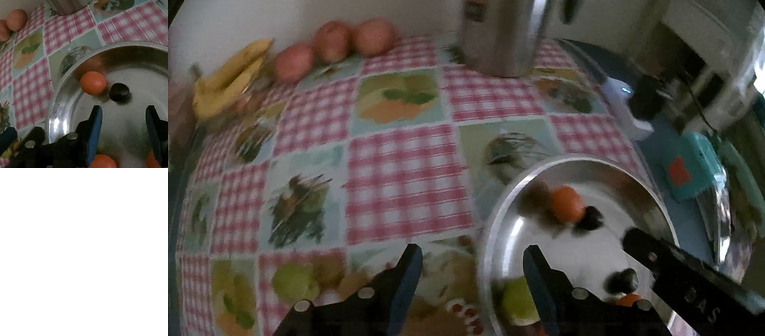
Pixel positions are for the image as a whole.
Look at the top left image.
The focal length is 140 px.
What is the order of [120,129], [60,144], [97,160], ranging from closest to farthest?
[60,144] < [97,160] < [120,129]

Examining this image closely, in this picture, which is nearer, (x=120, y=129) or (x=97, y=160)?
(x=97, y=160)

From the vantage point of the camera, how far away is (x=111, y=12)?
25.3 cm

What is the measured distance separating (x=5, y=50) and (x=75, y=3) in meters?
0.278

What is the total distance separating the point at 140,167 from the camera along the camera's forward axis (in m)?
0.151

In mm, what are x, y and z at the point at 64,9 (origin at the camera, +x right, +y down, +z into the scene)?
(-55, -171, 304)

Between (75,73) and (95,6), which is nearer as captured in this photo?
(75,73)

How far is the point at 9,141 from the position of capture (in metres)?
0.168

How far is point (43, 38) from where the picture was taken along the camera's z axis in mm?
320

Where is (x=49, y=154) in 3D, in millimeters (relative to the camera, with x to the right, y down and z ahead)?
(-22, 40, 75)

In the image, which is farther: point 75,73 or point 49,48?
point 49,48

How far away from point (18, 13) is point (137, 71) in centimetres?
39.4

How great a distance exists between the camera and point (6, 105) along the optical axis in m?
0.316

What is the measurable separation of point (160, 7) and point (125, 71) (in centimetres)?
14.7

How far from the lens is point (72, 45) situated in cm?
26.8

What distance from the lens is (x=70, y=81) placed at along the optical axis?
210 millimetres

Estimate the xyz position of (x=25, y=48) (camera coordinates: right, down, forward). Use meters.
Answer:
(-0.158, -0.088, 0.344)

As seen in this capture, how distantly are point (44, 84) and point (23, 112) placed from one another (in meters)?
0.078

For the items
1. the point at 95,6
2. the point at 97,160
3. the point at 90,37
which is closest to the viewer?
the point at 97,160

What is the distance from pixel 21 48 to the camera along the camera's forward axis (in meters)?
0.352

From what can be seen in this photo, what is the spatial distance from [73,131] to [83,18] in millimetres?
221

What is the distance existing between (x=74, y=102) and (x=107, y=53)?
0.089 metres

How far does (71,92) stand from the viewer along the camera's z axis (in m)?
0.215
